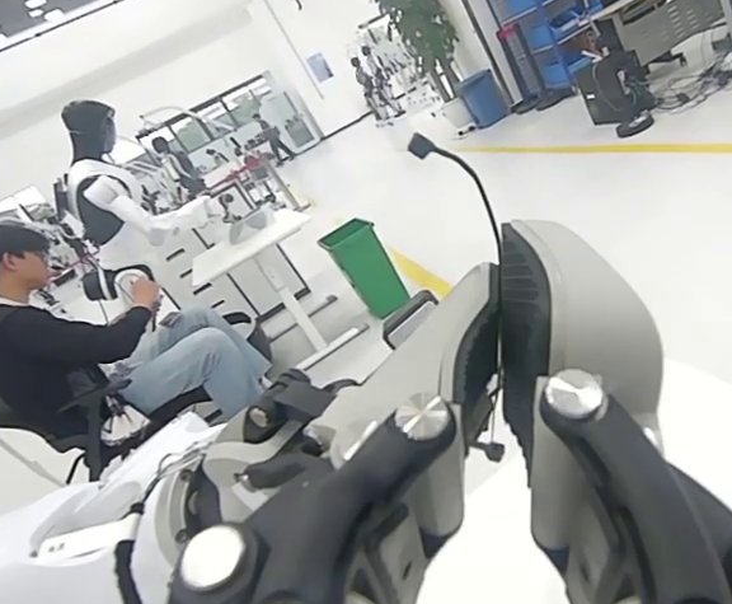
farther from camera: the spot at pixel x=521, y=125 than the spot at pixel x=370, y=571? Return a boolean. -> True
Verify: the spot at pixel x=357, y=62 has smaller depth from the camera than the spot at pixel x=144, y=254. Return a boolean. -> False
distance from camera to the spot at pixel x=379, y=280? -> Approximately 9.2 ft
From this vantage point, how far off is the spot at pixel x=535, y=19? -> Approximately 14.3 ft
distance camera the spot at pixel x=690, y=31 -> Approximately 11.3 ft
